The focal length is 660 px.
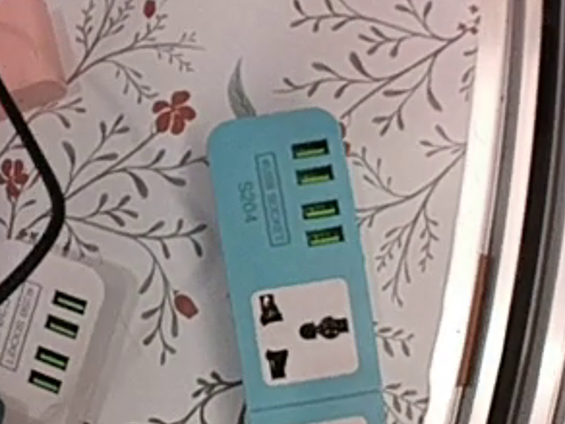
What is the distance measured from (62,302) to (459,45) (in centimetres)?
19.1

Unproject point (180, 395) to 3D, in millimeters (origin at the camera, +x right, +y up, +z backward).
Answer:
(-40, -73, -254)

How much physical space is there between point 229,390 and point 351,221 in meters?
0.08

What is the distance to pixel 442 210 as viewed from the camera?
0.26 metres

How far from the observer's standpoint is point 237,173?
0.23m

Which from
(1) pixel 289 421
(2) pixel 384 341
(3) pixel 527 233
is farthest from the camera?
(3) pixel 527 233

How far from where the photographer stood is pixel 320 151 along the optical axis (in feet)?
0.78

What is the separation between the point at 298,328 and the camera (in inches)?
8.95

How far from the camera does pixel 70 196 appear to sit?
26.0 centimetres

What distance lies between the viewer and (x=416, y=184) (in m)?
0.26

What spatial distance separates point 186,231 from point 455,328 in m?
0.12

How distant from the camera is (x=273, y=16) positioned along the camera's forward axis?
0.881 ft

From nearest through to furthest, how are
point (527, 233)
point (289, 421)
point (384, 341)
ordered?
1. point (289, 421)
2. point (384, 341)
3. point (527, 233)

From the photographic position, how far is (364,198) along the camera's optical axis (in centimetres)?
26.2

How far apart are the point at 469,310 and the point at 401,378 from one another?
1.80 inches

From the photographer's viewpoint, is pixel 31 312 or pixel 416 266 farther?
pixel 416 266

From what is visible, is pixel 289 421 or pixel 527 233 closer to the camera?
pixel 289 421

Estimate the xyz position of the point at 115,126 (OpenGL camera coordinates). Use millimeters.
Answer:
(-68, 35, -263)

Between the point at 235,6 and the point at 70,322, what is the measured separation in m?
0.14

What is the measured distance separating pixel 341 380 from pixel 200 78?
0.433ft

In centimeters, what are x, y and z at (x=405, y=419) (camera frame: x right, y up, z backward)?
(5.0, -8.2, -25.4)

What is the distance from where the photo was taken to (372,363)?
0.23 meters

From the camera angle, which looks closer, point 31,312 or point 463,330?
point 31,312
